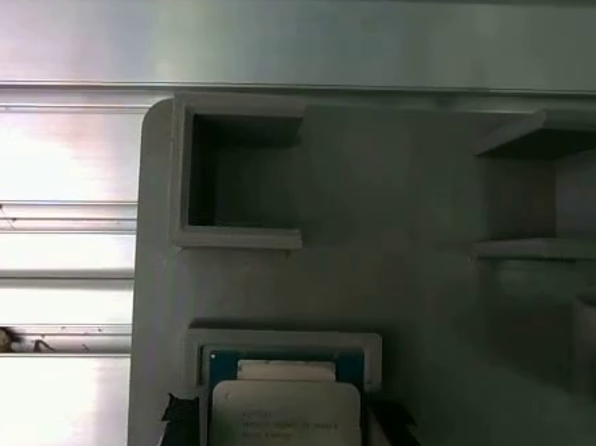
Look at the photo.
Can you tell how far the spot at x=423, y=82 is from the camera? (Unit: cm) Roughly 18.3 centimetres
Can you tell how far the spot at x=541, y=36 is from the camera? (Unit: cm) Roughly 18.9 centimetres
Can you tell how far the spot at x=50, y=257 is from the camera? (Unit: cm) Roughly 16.7 centimetres
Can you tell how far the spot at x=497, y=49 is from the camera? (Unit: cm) Roughly 18.7 centimetres
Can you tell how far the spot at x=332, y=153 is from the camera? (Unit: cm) Roughly 17.2 centimetres
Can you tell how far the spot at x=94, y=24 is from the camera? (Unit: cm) Roughly 17.1 centimetres
